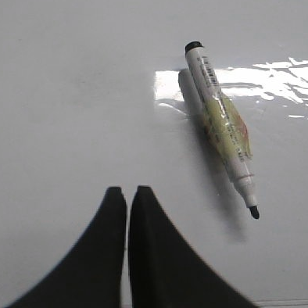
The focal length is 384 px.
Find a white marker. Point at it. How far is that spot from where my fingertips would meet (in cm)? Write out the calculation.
Where the fingertips would meet: pixel (127, 214), depth ≈ 11.6 cm
White marker: pixel (222, 129), depth ≈ 26.2 cm
Forward = object depth - fingertip depth = 26.2 - 11.6 = 14.6 cm
Right of the fingertips ≈ 6.4 cm
Down from the fingertips ≈ -1.6 cm
Straight-line distance = √(forward² + right² + down²) = √(14.6² + 6.4² + (-1.6)²) = 16.0 cm
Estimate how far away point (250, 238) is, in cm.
25.7
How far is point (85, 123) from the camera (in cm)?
29.0
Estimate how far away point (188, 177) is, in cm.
27.4
